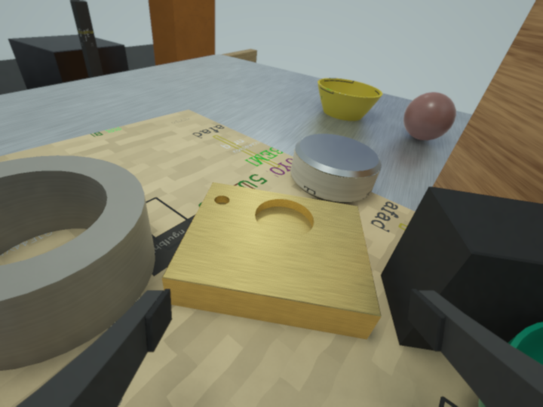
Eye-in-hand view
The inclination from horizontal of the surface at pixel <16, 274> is 0°.
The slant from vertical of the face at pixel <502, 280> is 0°.
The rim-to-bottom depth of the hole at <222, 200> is 0.6 cm.
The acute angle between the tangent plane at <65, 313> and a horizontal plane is 90°.
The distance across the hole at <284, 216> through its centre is 4.2 cm.
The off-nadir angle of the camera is 53°.
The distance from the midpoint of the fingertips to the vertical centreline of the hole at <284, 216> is 9.5 cm.
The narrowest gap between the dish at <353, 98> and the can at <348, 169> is 13.7 cm.
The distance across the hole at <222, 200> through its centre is 1.1 cm.
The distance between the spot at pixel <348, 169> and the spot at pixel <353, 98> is 21.5 cm.
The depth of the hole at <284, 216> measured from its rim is 0.7 cm.
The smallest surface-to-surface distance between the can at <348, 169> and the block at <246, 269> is 3.1 cm.
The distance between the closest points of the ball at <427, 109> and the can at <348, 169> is 14.7 cm.
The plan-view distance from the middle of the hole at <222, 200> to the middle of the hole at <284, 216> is 4.8 cm.
